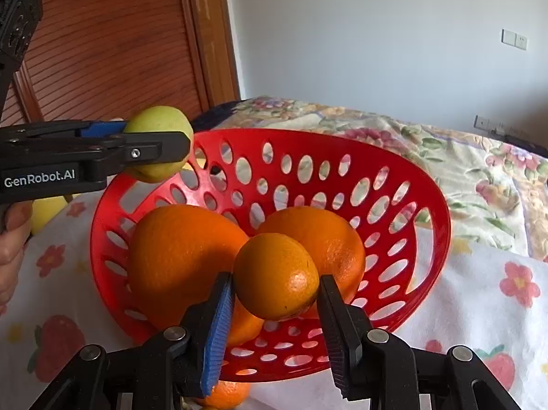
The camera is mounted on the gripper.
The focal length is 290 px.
Input: To head to the small orange near [276, 276], should the red basket near [265, 171] move down or up in the image?
Options: up | down
Output: down
Input: Relative to the camera, is the green apple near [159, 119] closer or farther than the small orange near [276, 276]?
Options: closer | farther
Output: farther
Input: Look at the green apple: is the red basket near [265, 171] to its left or its right in the photo?
Options: right | left
Output: right
Input: Is the small orange near [276, 276] over 0.57 in across?
Options: No | Yes
Output: Yes
Input: relative to the green apple, is the small orange near [276, 276] down or up in the photo
Options: up | down
Output: down
Input: When the small orange near [276, 276] is moved to the green apple, does it go right or left in the photo?
Options: left | right
Output: left
Input: Along the camera's depth axis, is the small orange near [276, 276] farther or closer than the red basket near [265, 171]?
Options: farther | closer
Output: closer
